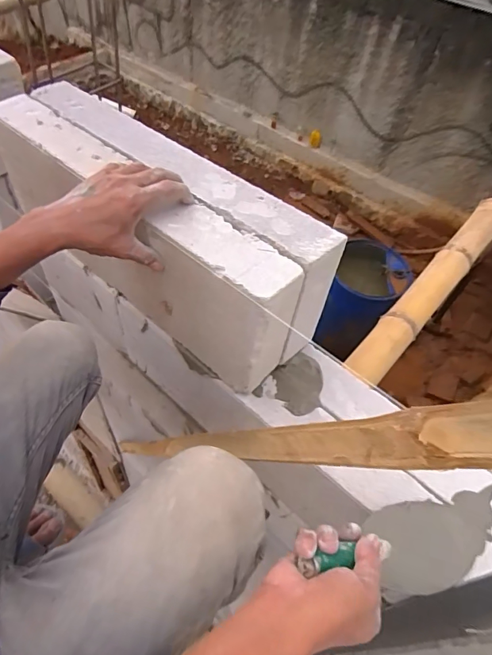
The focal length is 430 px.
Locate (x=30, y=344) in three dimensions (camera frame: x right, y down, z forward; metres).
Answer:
(-0.277, 0.021, 0.521)

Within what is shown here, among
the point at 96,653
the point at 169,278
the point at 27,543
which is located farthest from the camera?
the point at 27,543

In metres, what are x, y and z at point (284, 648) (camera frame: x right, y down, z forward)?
(0.028, 0.244, 0.318)

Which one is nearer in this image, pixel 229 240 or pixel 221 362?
pixel 229 240

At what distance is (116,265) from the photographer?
67.8cm

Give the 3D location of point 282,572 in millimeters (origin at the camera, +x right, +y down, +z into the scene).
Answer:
(30, 211, 364)

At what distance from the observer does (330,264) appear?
1.770ft

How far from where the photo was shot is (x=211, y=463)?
41.7 cm

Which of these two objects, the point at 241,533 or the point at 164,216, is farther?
the point at 164,216

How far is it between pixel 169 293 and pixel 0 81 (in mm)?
592

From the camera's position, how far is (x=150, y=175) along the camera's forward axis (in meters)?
0.51

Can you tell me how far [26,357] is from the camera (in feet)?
1.68

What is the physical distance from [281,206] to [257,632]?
461 mm

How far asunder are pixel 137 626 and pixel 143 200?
0.43 metres

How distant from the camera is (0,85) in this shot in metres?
0.79

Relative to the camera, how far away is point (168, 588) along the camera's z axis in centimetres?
36.4

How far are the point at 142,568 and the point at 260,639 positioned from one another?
0.12 metres

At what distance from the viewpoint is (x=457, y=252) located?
1.31m

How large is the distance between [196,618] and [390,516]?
0.873ft

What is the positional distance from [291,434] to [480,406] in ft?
0.69

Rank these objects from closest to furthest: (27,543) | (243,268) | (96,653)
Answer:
(96,653), (243,268), (27,543)

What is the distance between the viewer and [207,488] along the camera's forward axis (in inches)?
15.57

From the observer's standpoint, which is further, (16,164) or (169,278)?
(16,164)
